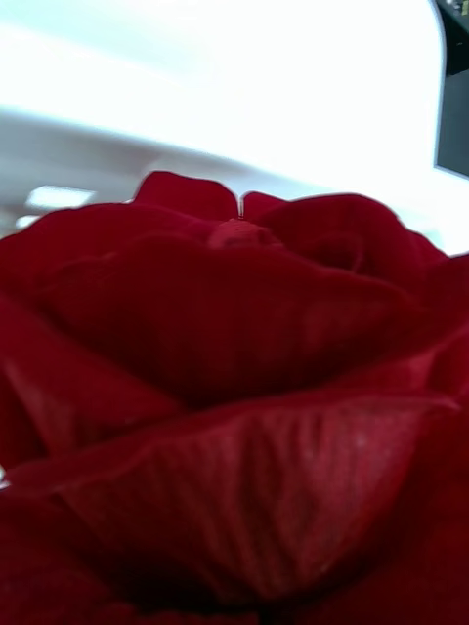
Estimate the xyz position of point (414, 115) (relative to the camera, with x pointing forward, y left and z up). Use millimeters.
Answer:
(318, -155, 166)

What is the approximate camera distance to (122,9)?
18.4cm

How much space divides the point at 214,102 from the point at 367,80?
14.3 cm

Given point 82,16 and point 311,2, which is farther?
point 311,2

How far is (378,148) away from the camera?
28.9 cm

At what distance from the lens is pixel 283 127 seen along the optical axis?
9.48 inches

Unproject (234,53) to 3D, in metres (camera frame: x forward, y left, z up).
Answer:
(0.220, -0.003, 0.151)

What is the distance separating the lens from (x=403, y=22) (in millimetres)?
298

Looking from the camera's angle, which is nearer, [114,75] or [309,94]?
[114,75]

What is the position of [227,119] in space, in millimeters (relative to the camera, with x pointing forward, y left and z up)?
(219, 1, 112)

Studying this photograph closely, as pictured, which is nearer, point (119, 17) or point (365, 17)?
point (119, 17)

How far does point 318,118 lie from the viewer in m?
0.255

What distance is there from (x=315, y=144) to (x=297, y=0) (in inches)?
3.46

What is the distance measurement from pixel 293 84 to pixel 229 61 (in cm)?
5.0

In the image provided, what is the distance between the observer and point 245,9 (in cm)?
22.1

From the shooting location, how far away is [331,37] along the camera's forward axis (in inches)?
10.23

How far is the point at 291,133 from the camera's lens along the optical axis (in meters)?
0.244

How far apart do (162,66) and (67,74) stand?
5.0 centimetres

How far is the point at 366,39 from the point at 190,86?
162 mm

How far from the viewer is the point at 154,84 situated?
0.195 metres

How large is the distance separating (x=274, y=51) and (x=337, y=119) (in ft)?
0.215
